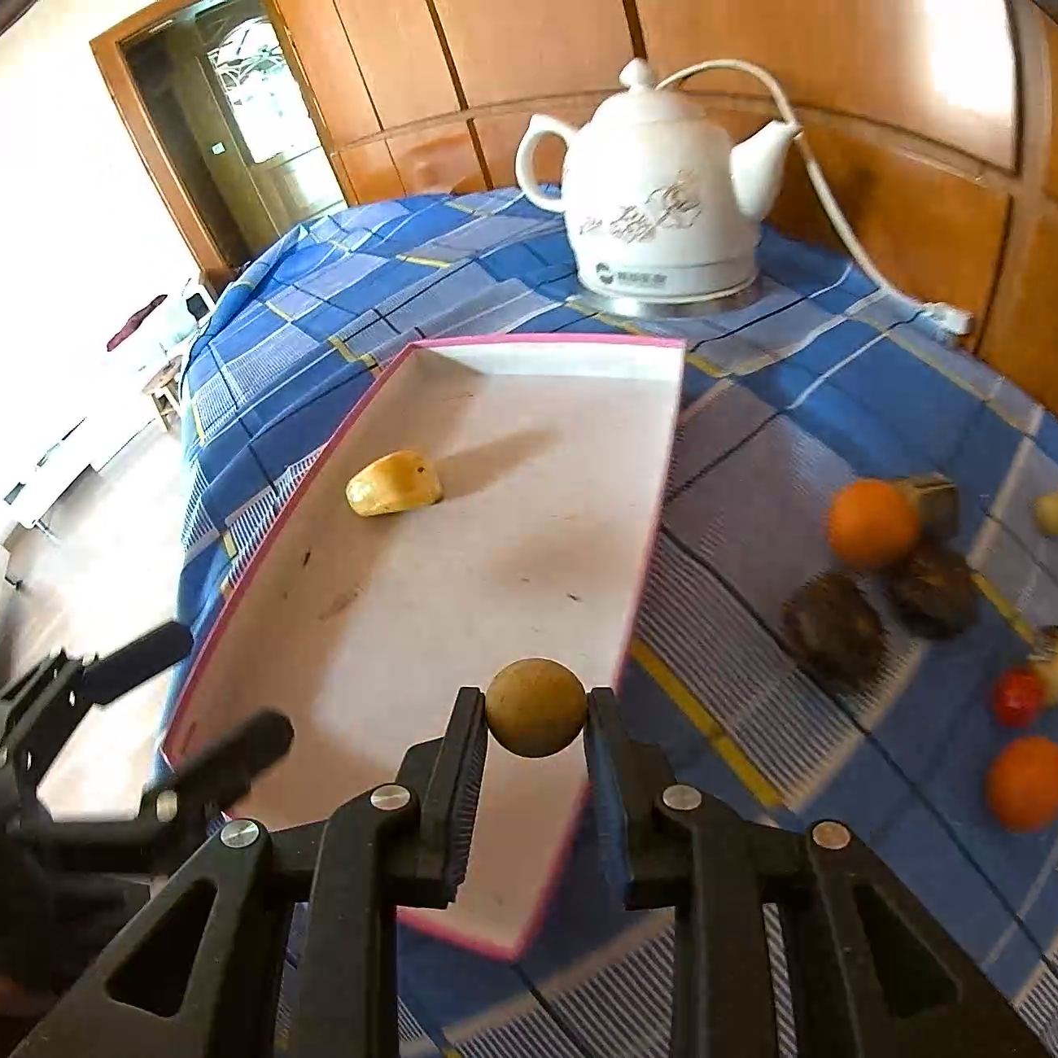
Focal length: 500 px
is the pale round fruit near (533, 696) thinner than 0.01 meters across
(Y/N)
N.
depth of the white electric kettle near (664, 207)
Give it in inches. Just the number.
10.0
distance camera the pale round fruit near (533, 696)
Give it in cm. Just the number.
10.9
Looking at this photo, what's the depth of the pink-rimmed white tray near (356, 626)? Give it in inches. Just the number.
9.0
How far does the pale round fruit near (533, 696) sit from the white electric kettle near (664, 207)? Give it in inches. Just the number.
12.3
